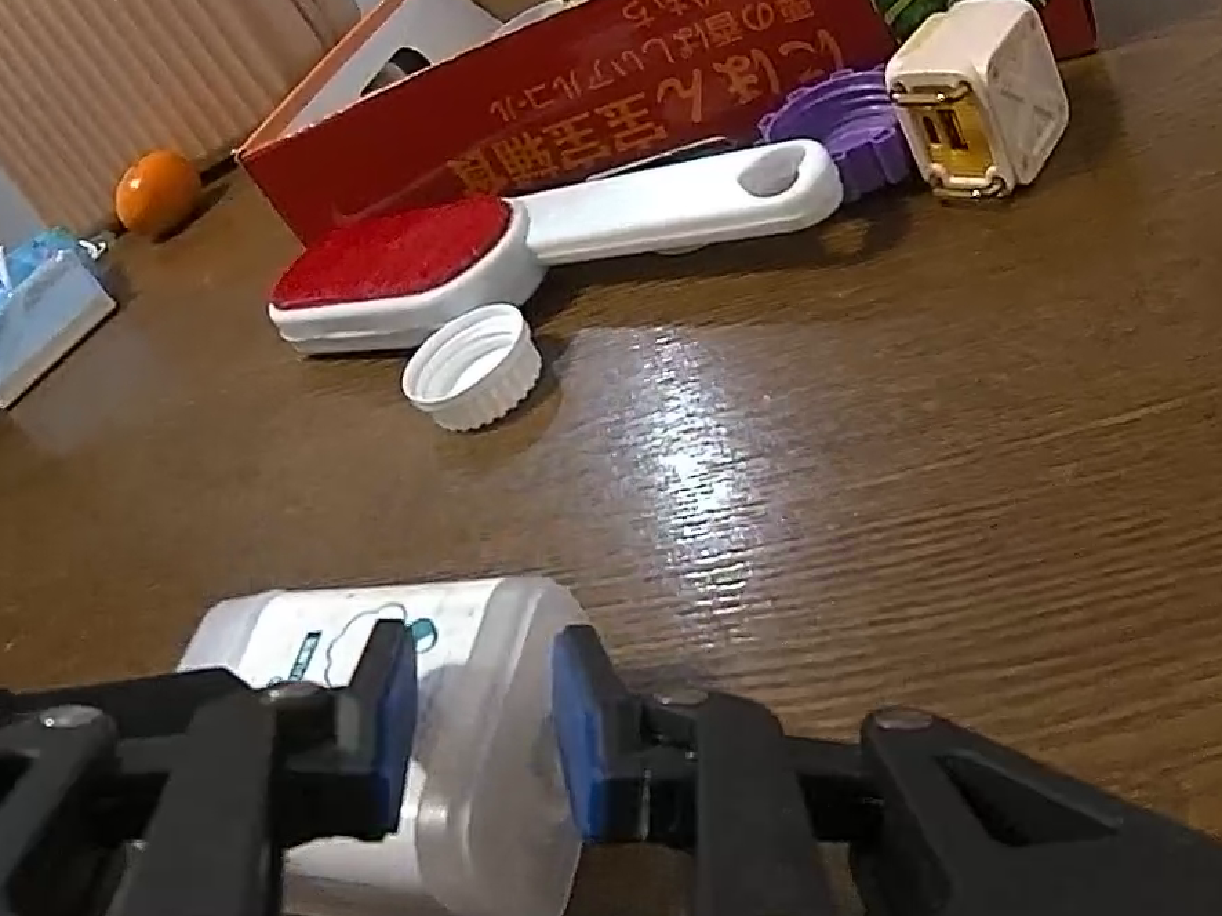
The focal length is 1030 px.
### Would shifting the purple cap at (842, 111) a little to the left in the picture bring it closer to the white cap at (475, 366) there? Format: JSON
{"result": "yes"}

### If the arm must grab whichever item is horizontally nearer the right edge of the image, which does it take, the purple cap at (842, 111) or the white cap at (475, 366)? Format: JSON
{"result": "the purple cap"}

